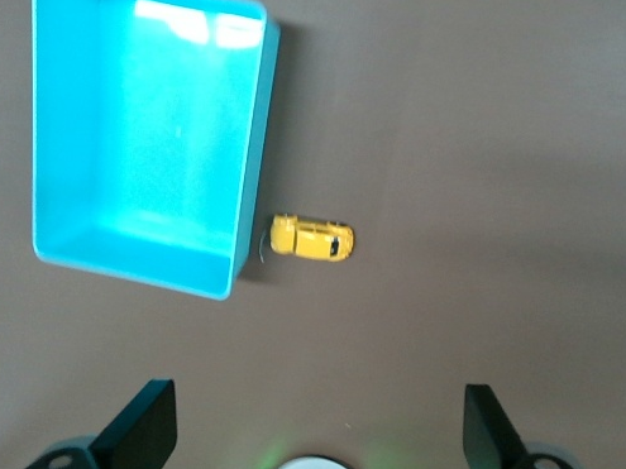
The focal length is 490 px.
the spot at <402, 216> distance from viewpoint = 0.613 meters
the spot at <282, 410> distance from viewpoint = 0.729 meters
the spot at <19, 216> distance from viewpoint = 0.702 meters
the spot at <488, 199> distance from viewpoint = 0.587 meters
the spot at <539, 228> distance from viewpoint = 0.588 meters
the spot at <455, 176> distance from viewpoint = 0.586 meters
